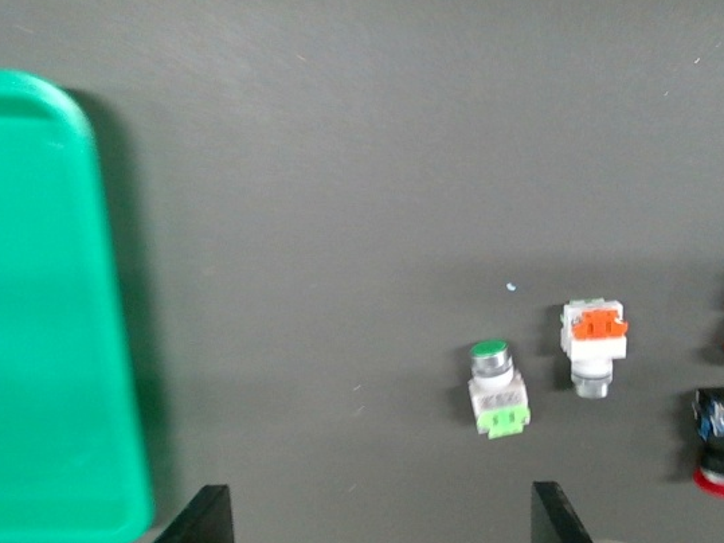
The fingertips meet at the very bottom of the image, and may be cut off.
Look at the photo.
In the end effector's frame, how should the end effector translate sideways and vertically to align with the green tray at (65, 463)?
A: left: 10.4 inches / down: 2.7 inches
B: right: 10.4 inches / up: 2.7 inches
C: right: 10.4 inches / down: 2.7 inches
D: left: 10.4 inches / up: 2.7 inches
A
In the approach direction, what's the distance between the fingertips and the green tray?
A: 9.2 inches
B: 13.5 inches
A
